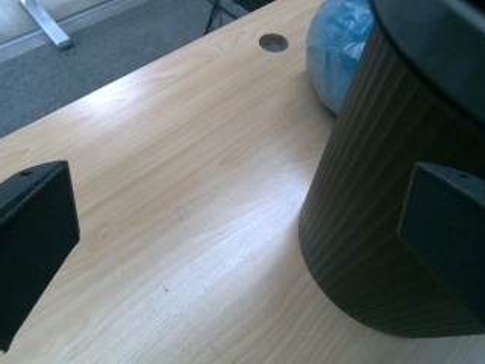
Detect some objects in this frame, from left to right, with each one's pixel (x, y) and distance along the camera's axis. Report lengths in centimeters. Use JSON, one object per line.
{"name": "metal furniture leg", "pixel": [49, 26], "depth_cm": 149.2}
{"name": "blue plastic bag", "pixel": [340, 29], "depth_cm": 35.0}

